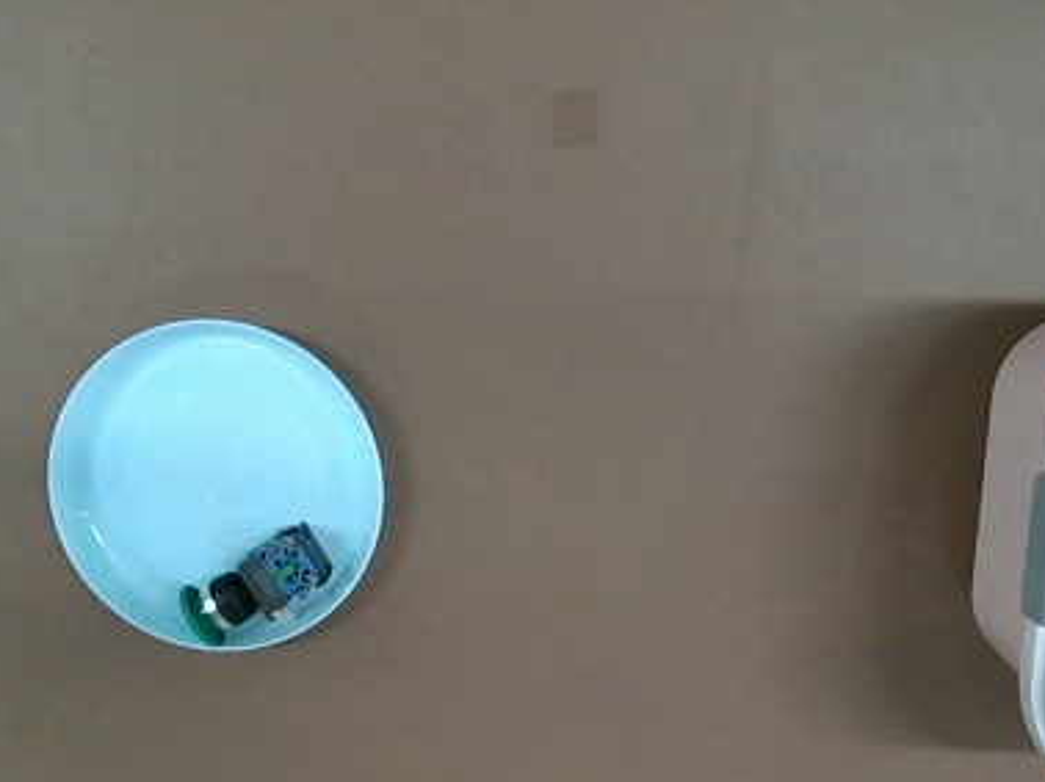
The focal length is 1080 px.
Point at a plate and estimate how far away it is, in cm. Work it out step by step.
Position in the image: (211, 437)
Endpoints: (48, 486), (382, 486)
Span in pixels = 382 − 48 = 334 px
Real span ≈ 18.5 cm
Depth = focal length × real span / span in pixels = 1080 × 18.5 / 334 = 59.8 cm
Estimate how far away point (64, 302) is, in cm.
58.8
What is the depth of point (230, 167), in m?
0.572
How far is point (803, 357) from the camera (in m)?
0.583
